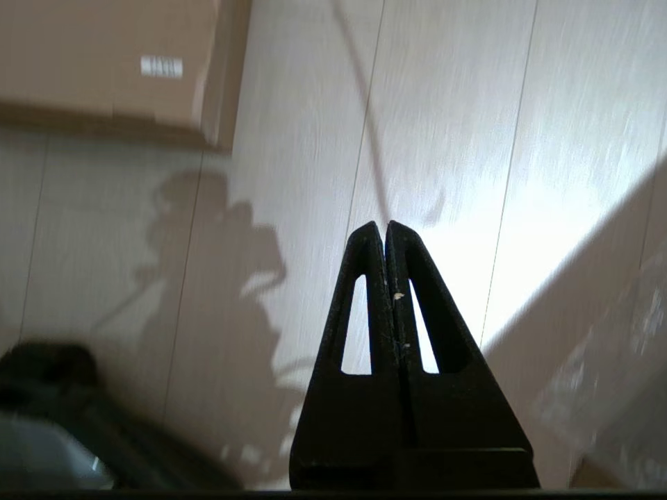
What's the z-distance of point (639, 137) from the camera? 59.2 centimetres
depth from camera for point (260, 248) 61.0 centimetres
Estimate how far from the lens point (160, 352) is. 61.5 centimetres
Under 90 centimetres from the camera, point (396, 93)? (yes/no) yes
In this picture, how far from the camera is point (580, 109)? 59.2 centimetres
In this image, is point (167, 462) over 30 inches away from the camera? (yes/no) no
